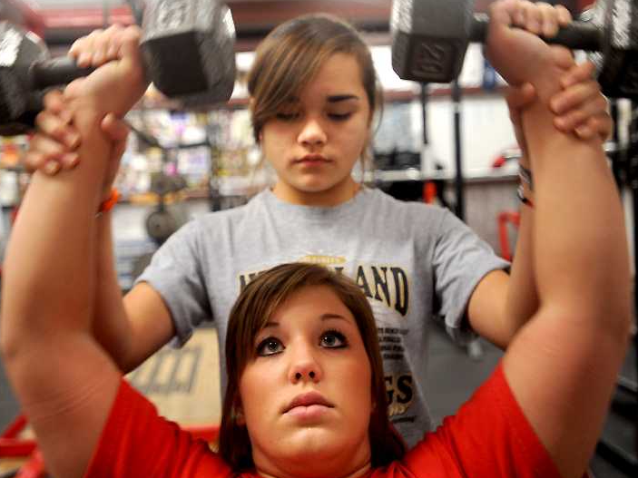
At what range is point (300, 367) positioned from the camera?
73 centimetres

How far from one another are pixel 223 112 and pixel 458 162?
309 cm

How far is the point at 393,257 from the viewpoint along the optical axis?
942mm

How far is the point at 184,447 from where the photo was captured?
76 centimetres

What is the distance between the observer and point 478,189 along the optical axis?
6523 mm

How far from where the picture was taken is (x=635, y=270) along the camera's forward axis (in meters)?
2.34

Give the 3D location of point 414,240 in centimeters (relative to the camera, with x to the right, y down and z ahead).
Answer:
(14, 0, 96)

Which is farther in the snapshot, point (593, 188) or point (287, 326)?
point (287, 326)

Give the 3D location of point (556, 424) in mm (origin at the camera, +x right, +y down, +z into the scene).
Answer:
(243, 189, 660)

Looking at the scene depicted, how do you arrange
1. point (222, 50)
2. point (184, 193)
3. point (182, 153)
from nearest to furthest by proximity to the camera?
1. point (222, 50)
2. point (184, 193)
3. point (182, 153)

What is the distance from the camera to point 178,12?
0.57 meters

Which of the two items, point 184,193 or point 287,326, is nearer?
point 287,326

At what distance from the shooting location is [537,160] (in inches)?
25.1

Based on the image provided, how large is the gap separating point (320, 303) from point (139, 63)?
0.35m

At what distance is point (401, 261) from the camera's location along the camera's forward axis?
0.94 metres

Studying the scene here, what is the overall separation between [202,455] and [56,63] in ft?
1.55

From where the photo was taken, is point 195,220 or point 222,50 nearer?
point 222,50

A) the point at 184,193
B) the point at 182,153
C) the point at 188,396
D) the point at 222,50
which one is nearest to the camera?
the point at 222,50

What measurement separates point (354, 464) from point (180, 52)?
512 mm

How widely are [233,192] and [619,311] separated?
14.6 ft

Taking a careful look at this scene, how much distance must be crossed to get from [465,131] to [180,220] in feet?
12.1

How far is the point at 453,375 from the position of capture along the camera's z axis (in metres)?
3.40

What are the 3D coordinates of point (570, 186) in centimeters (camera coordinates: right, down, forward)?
(24, -5, 62)
